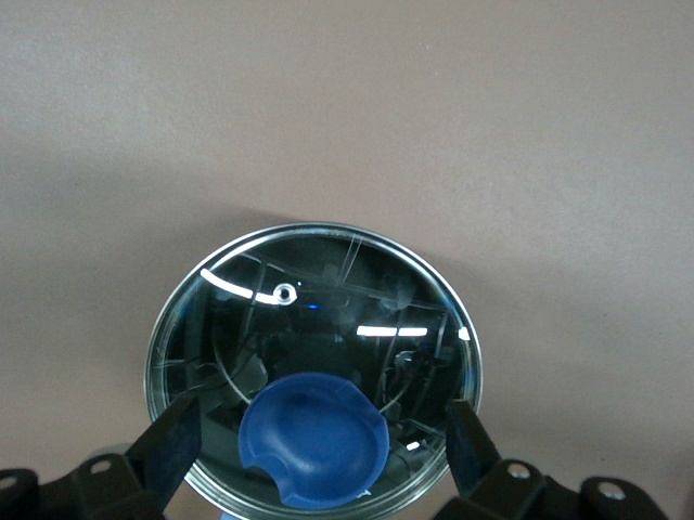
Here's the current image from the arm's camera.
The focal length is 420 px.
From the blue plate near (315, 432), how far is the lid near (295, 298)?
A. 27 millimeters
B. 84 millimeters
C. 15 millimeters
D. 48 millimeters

B.

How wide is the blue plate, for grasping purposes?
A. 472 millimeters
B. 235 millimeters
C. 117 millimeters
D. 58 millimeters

D.

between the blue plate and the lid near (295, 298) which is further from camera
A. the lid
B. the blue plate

A.

